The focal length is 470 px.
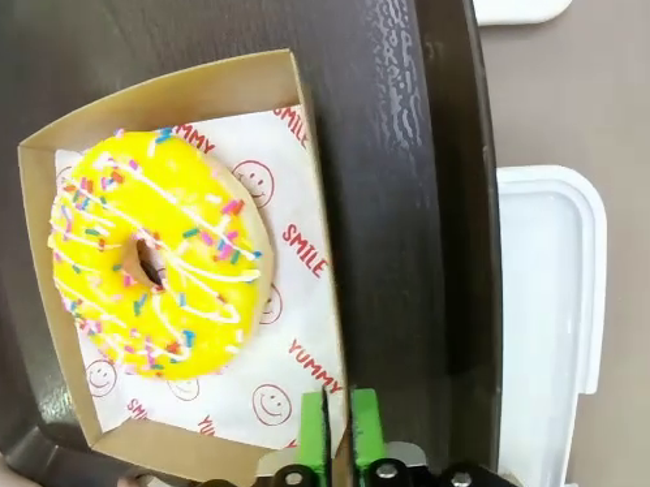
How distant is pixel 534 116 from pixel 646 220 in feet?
0.404

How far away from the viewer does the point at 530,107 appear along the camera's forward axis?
1.063 ft

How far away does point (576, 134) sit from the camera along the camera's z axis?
0.318 m

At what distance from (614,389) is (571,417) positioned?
0.165 feet

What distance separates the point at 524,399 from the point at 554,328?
0.221ft

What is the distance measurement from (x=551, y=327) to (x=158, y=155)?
32.1 cm

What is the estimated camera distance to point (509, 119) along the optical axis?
1.084ft

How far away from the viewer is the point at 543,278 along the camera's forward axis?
0.339 meters

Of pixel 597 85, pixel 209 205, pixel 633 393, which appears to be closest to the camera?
pixel 209 205

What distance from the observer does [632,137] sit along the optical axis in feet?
1.003

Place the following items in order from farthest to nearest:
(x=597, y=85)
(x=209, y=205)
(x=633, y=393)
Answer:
1. (x=633, y=393)
2. (x=597, y=85)
3. (x=209, y=205)

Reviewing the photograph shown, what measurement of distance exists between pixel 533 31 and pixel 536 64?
2.6cm

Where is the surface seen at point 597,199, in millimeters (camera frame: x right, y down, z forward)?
(194, -34, 298)

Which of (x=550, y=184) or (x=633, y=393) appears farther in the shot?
(x=633, y=393)

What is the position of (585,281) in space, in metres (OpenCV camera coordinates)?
(0.193, 0.026, 0.312)

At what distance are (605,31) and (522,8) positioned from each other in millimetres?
77

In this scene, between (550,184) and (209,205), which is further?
(550,184)

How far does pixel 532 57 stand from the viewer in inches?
12.45

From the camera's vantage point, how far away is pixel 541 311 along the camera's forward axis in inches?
13.52

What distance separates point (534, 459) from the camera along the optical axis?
1.197 ft

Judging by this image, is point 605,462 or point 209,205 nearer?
point 209,205

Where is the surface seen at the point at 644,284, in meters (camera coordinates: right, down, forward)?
(0.259, 0.029, 0.321)

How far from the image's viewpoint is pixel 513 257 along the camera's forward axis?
1.124 ft
